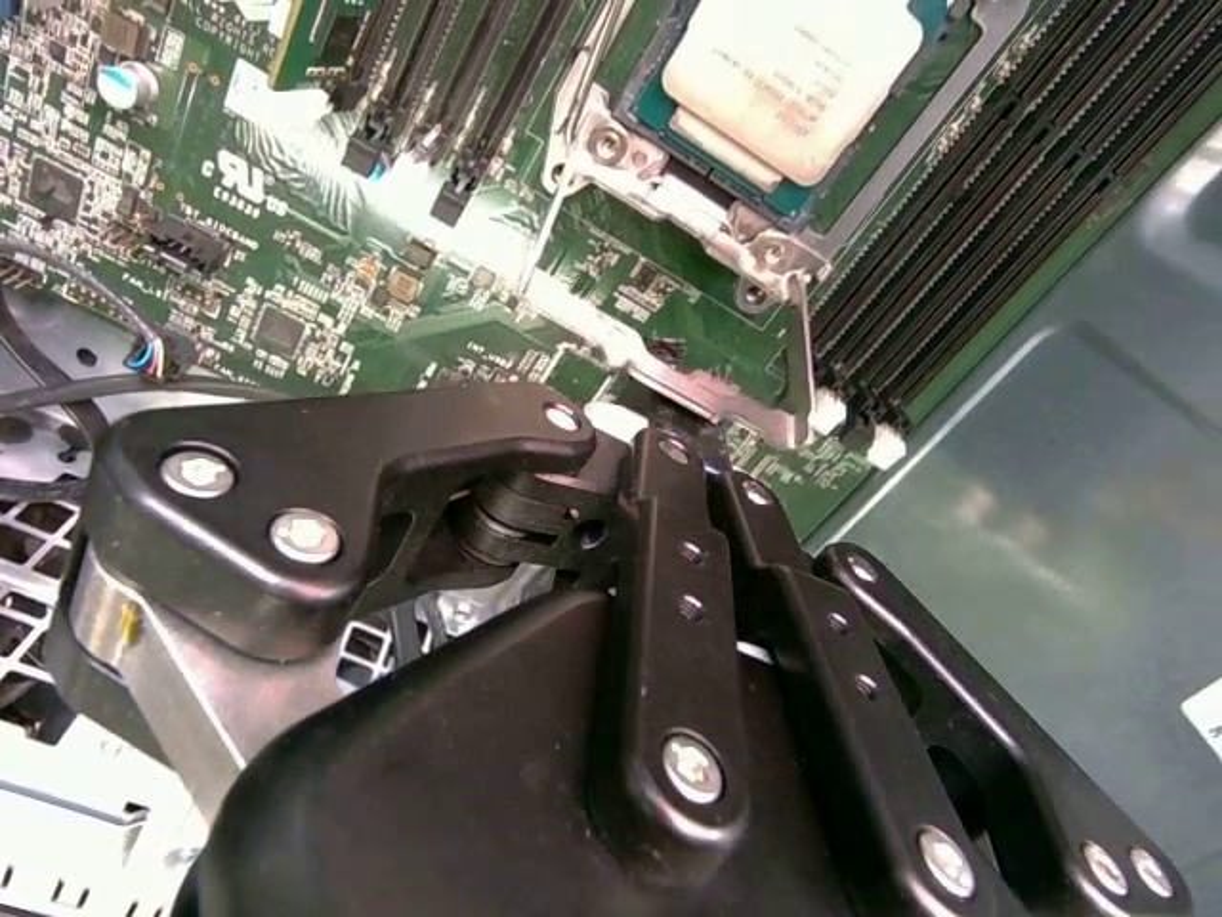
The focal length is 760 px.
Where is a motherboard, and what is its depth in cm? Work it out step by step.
Location: (770, 218)
Edges: (83, 267), (1068, 267)
Span in the image = 1068 - 83 = 985 px
Real span ≈ 24.6 cm
Depth = focal length × real span / span in the image = 760 × 24.6 / 985 = 19.0 cm
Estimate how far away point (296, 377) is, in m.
0.207
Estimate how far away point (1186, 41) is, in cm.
15.8
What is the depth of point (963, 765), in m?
0.100
